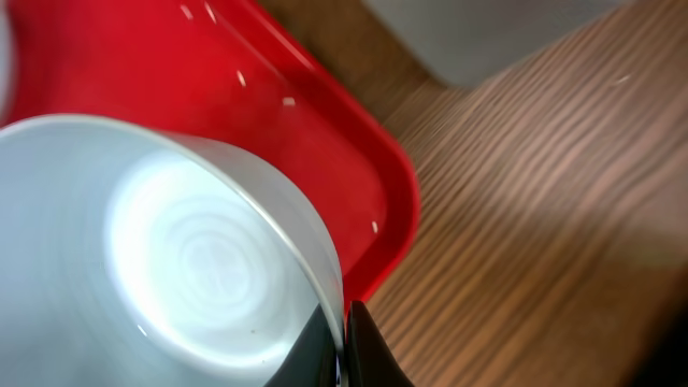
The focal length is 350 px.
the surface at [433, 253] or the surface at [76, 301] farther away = the surface at [433, 253]
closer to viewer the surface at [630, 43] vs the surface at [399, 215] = the surface at [399, 215]
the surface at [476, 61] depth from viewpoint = 17.4 centimeters
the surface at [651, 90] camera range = 24.7 centimeters
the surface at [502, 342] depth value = 23.2 centimeters
